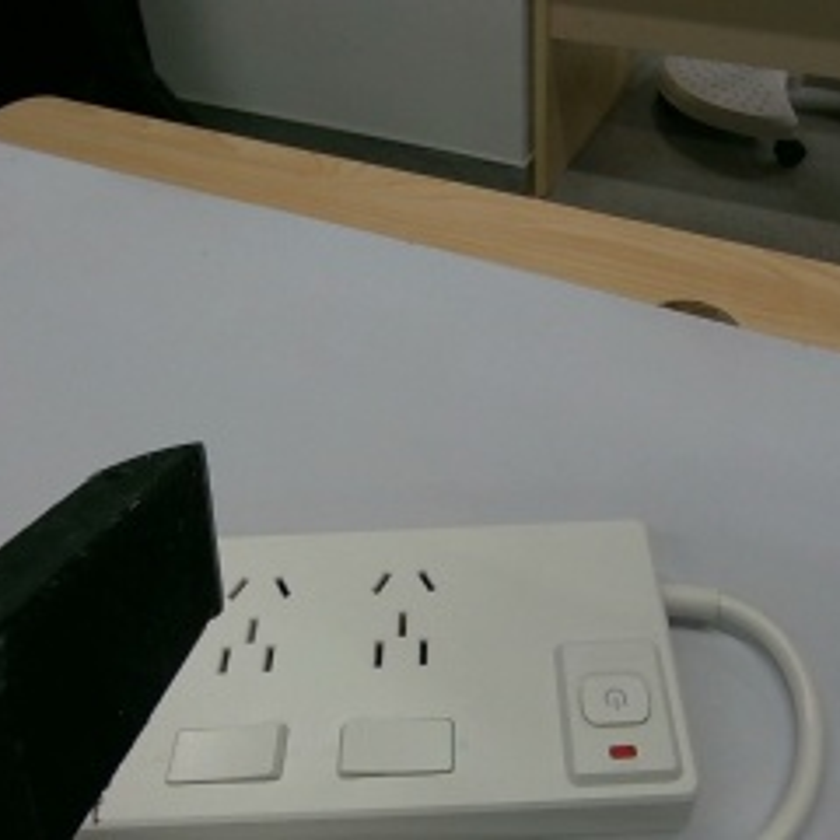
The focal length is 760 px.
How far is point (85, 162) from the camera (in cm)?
51.3
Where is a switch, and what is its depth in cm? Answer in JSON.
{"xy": [236, 754], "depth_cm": 19.5}
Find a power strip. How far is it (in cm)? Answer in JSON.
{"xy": [421, 691], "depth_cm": 20.6}
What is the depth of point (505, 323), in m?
0.351
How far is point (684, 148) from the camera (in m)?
1.684
